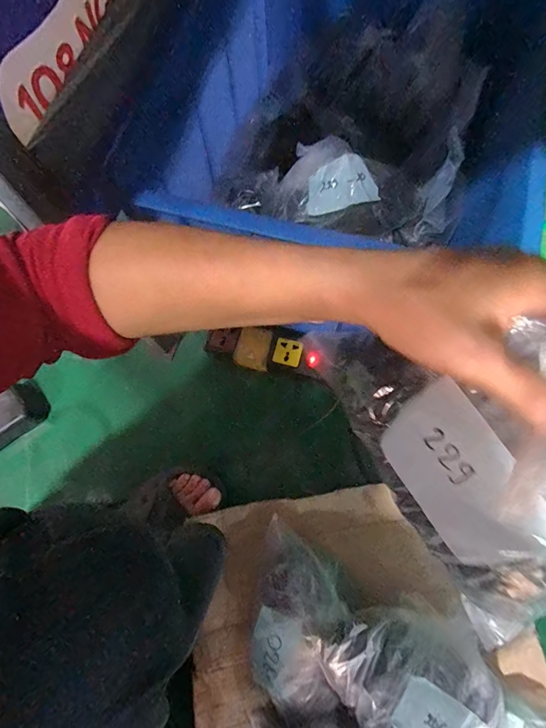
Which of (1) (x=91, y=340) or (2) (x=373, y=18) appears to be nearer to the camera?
(1) (x=91, y=340)

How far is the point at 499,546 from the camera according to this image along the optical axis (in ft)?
0.581

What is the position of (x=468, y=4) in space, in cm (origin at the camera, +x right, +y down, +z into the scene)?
(28.3, -52.2, 54.7)

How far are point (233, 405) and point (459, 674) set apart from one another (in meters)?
0.423

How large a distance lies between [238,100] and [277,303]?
554 millimetres

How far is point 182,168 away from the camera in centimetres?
48.8

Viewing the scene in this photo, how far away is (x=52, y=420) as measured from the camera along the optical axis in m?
0.607

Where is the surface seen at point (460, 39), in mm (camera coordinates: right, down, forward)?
(281, -485, 564)

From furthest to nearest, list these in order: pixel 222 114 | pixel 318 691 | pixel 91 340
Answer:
pixel 222 114
pixel 318 691
pixel 91 340

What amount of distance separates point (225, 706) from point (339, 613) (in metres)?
0.195

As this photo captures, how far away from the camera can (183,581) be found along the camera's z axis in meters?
0.373

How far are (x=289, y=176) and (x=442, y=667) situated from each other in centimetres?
63.5

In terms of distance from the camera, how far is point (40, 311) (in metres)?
0.212

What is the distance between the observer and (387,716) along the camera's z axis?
1.304ft

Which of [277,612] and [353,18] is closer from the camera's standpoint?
[277,612]

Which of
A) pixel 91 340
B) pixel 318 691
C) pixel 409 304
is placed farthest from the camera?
pixel 318 691

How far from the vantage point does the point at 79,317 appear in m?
0.216

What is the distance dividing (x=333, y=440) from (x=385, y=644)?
245 millimetres

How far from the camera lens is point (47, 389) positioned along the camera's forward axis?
0.598 m

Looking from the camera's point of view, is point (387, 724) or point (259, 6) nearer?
point (387, 724)

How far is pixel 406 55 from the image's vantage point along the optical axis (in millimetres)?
603

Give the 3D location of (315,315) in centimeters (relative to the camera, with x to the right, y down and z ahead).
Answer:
(2.2, -2.5, 19.3)

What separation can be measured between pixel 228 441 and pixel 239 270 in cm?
43.8
